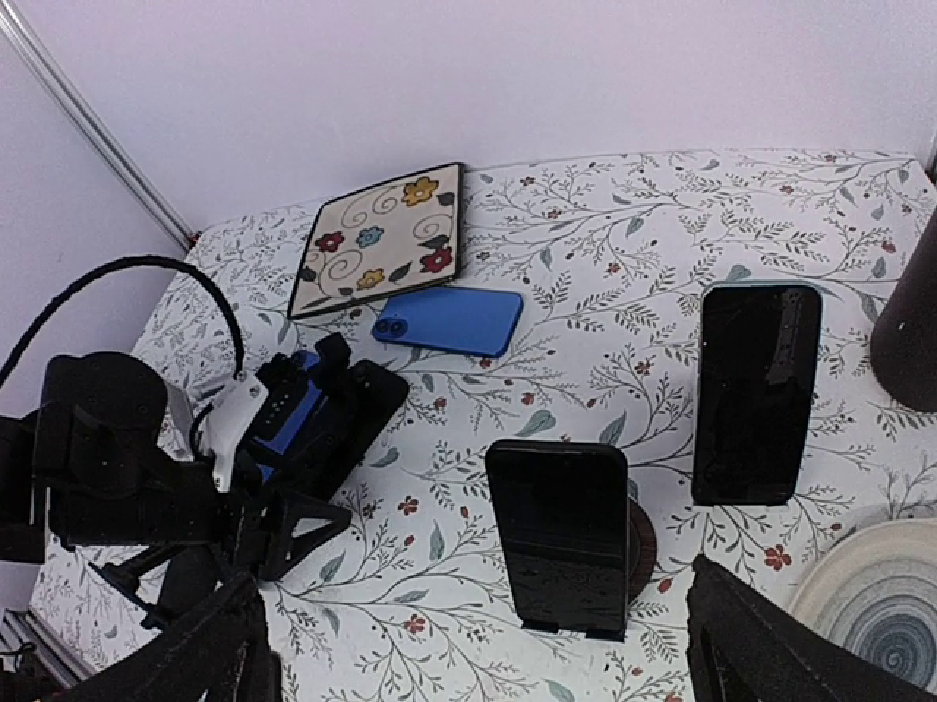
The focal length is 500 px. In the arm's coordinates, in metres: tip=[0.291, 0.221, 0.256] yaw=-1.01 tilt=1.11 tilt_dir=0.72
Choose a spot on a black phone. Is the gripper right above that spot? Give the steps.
Black phone: at (558, 493)
Going straight down, the gripper lands at: (596, 643)
Error right in the image ~ 0.000 m
Error up in the image ~ 0.070 m
Image right, in the arm's axes = (cos(yaw), sin(yaw)) = (cos(-1.01), sin(-1.01)) = (0.532, -0.847)
Image up, in the arm's axes = (-sin(yaw), cos(yaw)) = (0.847, 0.532)
Move = error right * image right + error up * image up = 0.000 * (0.532, -0.847) + 0.070 * (0.847, 0.532) = (0.059, 0.037) m
New position = tip + move = (0.291, 0.221) + (0.059, 0.037) = (0.350, 0.258) m
Distance to move = sqrt(0.059**2 + 0.037**2) = 0.070 m
Lined up (within 0.02 m)? 0.070 >= 0.02, so no
